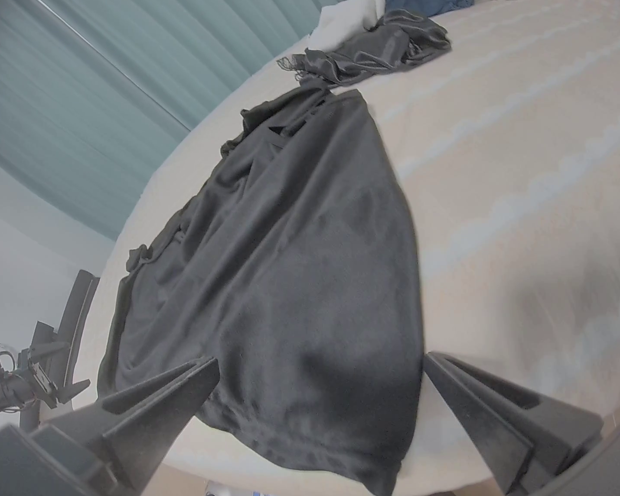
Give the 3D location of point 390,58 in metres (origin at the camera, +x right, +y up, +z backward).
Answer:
(0.095, 0.225, -0.208)

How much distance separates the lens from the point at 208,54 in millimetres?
1063

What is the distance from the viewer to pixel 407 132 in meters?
0.16

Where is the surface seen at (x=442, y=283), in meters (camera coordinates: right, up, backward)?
(0.065, -0.017, -0.099)

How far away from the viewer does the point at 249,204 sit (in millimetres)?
212

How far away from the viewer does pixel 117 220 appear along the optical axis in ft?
6.11

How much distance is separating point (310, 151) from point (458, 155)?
12.4 cm

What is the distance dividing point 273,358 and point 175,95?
5.858 ft

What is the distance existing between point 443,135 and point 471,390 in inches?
6.39

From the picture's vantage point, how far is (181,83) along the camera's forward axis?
1.16 m

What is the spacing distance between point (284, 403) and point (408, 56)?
353 millimetres

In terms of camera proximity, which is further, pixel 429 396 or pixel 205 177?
pixel 205 177

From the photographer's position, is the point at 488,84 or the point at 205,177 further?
the point at 205,177

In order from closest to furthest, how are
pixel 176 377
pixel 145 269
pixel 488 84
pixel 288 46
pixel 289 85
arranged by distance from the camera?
1. pixel 176 377
2. pixel 488 84
3. pixel 145 269
4. pixel 289 85
5. pixel 288 46

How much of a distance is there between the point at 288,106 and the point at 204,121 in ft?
3.44

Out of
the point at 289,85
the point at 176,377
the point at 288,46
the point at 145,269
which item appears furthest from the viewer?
the point at 288,46

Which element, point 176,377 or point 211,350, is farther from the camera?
point 211,350

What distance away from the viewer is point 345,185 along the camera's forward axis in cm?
16.2

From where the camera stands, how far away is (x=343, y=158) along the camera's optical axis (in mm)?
179

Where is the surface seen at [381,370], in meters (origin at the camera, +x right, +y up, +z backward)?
(0.032, -0.056, -0.092)

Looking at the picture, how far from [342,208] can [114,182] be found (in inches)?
91.45

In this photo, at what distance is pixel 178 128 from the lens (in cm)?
139.2

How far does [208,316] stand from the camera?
0.19 metres
